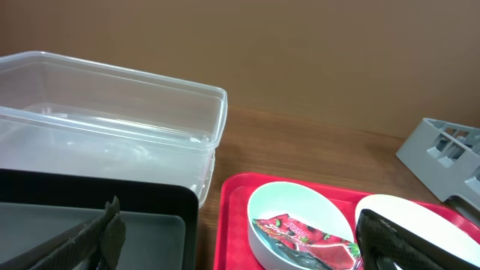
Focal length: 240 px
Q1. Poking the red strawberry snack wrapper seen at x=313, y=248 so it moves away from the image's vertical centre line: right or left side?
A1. left

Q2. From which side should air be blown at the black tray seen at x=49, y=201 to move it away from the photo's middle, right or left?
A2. right

